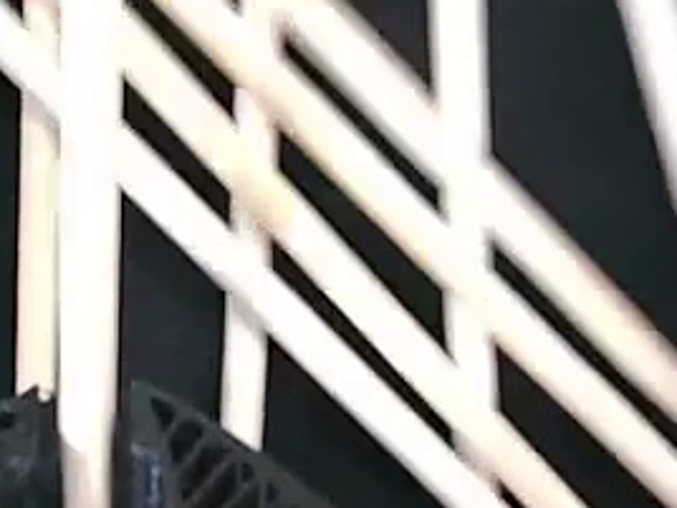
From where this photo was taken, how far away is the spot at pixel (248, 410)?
16 centimetres
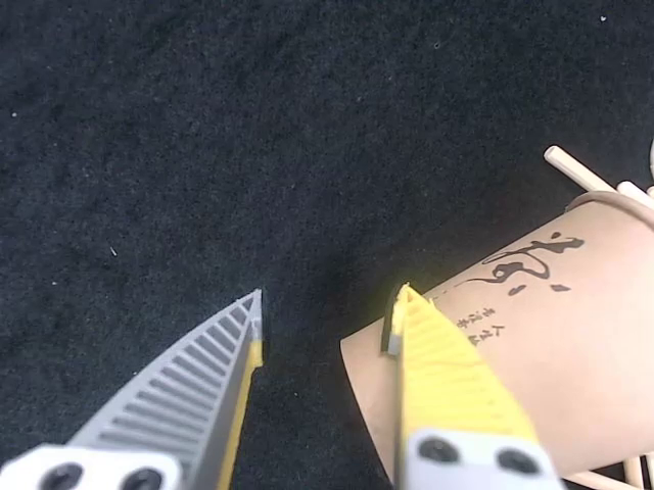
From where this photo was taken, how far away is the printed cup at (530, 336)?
11 centimetres
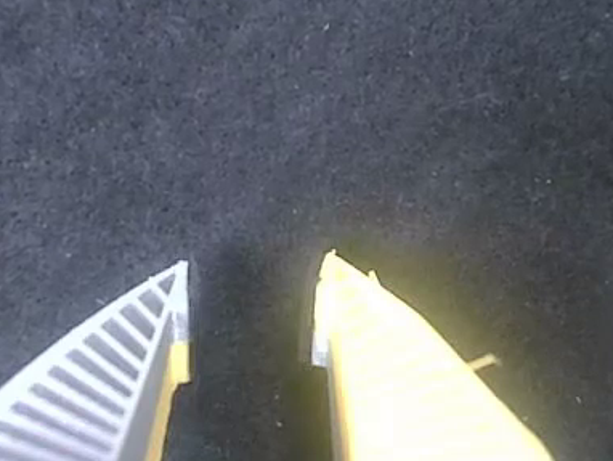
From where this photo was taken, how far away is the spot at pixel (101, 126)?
13 centimetres
